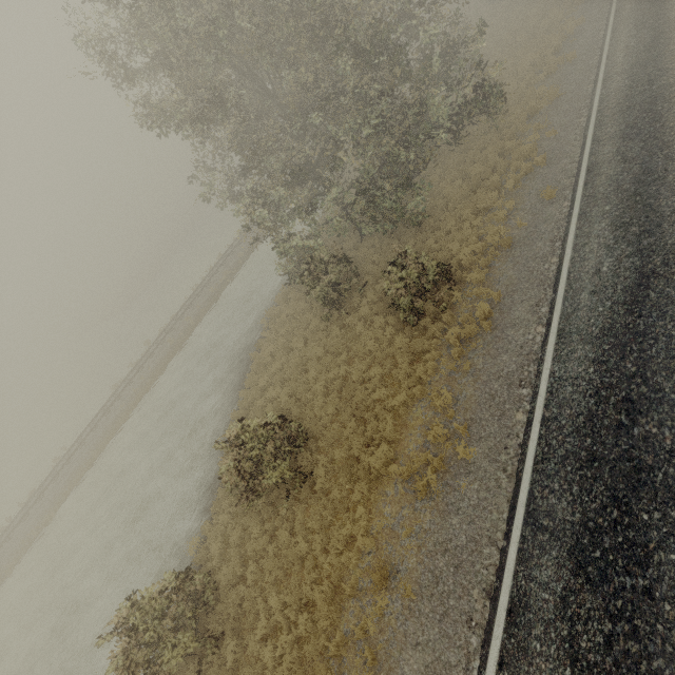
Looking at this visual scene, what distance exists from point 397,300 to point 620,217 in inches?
296

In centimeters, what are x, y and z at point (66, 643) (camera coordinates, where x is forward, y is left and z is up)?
(1524, 1222, -1384)

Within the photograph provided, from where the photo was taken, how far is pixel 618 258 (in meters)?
10.0

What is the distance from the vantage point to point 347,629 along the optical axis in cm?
860

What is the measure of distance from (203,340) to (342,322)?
51.3 ft

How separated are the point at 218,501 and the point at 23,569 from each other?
64.8 ft

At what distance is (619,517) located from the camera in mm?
6707

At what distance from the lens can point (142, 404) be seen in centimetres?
2697

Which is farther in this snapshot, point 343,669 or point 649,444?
point 343,669

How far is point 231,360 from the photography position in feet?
72.9

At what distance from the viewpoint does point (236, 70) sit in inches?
582

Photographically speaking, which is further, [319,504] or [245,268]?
[245,268]

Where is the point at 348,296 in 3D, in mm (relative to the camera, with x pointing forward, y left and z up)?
(17828, -585, 2145)

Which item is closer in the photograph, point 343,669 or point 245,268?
point 343,669

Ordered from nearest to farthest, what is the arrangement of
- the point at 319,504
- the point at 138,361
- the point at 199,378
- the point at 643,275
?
the point at 643,275 → the point at 319,504 → the point at 199,378 → the point at 138,361

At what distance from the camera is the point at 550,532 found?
7.24 meters

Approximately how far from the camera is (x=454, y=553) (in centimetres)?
820

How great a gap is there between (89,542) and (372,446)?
1916cm

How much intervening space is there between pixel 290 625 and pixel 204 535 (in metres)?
6.02

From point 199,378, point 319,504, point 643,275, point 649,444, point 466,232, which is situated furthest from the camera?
point 199,378

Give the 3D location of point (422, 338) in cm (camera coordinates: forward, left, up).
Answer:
(1294, -325, -2)

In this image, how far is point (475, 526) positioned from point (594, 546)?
2389 mm
